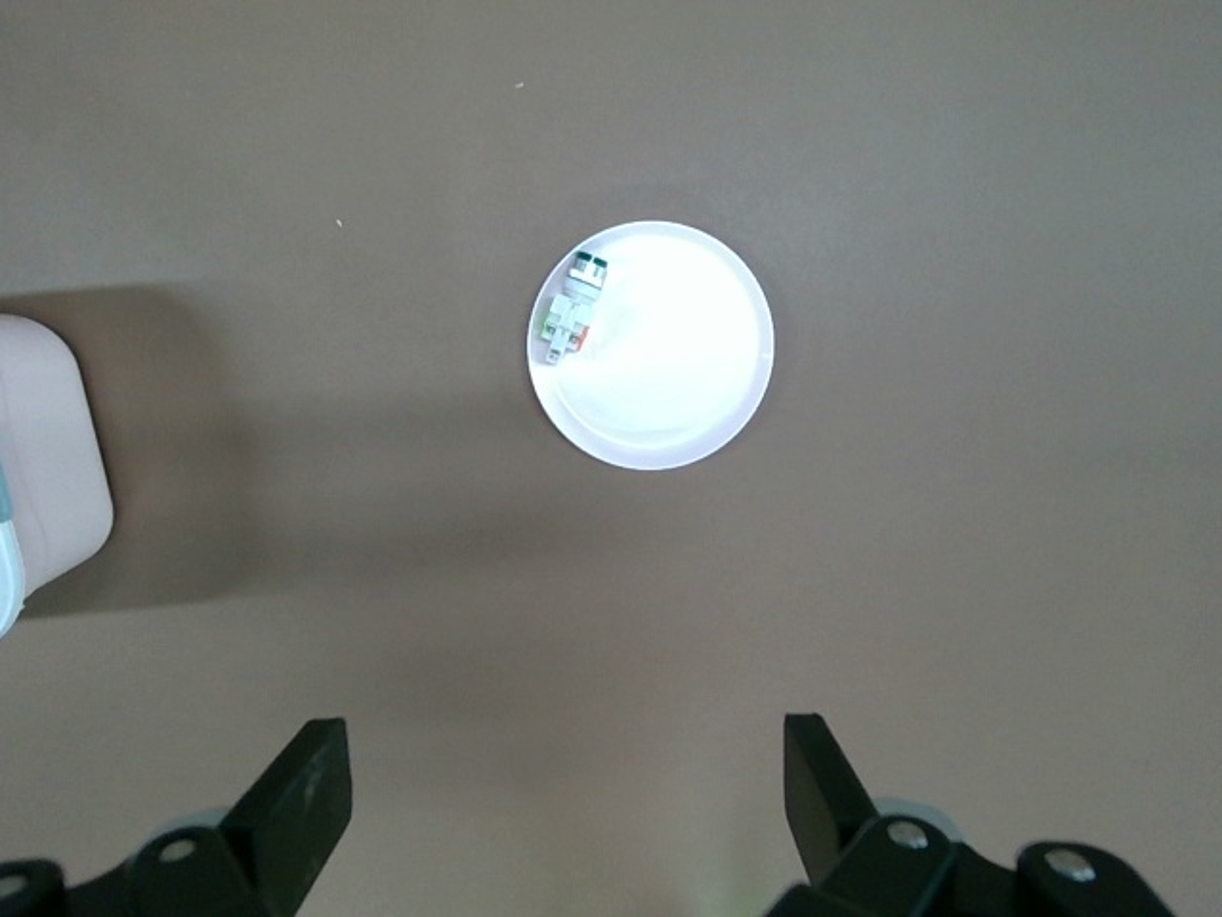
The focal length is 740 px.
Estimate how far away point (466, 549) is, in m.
0.60
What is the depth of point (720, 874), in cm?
65.6
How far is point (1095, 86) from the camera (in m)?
0.53
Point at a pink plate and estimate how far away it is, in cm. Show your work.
Pixel: (688, 411)
Opposite edges: (526, 346), (774, 346)
Apparent size = 774 − 526 = 248 px
Real size ≈ 18.6 cm
Distance from the camera = focal length × real size / apparent size = 740 × 18.6 / 248 = 55.5 cm
